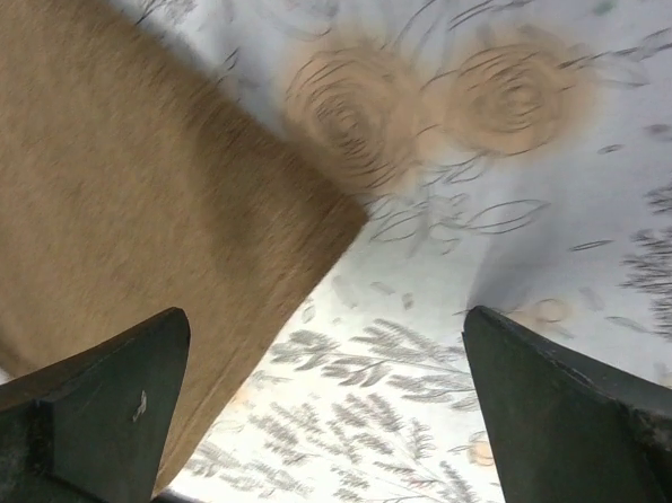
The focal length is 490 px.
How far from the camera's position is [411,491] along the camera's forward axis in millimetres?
208

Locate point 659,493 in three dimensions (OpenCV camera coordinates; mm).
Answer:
(42, 31, 63)

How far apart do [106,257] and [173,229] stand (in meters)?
0.045

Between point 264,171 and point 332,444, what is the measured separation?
0.126 metres

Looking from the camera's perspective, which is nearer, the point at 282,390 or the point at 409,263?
the point at 409,263

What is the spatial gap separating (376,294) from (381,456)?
3.30 inches

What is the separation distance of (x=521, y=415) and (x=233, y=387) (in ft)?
0.464

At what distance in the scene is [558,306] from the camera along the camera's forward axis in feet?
0.457

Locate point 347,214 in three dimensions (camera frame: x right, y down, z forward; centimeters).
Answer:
(0.3, -1.1, 15.0)

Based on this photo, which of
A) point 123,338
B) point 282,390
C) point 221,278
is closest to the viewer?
point 123,338

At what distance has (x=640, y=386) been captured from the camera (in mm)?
85

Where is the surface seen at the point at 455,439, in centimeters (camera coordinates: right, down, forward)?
(4.5, 7.1, 18.2)

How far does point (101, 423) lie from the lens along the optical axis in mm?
92

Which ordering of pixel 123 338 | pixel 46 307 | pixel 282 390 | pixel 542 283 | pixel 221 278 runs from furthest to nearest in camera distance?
pixel 46 307 > pixel 282 390 > pixel 221 278 > pixel 542 283 > pixel 123 338

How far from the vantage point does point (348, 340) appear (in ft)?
0.580

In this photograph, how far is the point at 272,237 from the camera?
0.165 metres

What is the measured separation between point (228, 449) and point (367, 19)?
0.213 meters

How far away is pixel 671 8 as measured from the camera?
9.8cm

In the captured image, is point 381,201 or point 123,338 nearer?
point 123,338

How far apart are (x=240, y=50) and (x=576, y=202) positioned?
9.8cm

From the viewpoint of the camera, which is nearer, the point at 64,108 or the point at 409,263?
the point at 409,263

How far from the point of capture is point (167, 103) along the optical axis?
0.506ft

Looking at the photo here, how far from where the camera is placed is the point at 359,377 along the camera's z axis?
0.605 feet
